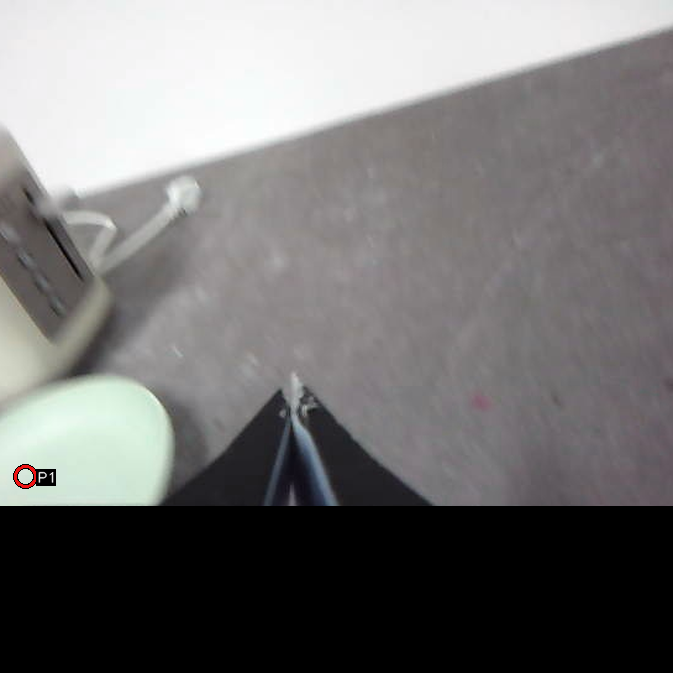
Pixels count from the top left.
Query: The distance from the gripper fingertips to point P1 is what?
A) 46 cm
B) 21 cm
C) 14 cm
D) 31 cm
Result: D
